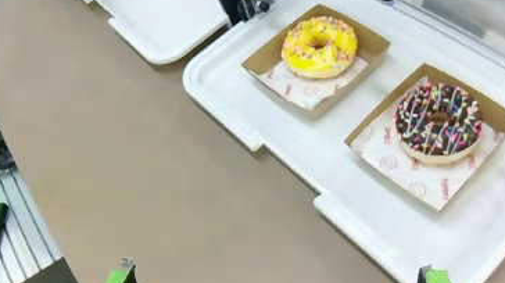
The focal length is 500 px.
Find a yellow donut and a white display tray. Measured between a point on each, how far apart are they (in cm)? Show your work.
Yellow donut: at (321, 46), depth ≈ 62.3 cm
White display tray: at (465, 240), depth ≈ 44.7 cm
Difference across the image ≈ 24.3 cm
Depth difference = 62.3 - 44.7 = 17.6 cm
Distance = √(difference across the image² + depth difference²) = √(24.3² + 17.6²) = 30.0 cm
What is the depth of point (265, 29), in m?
0.683
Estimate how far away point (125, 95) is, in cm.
70.9
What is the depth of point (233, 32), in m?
0.681
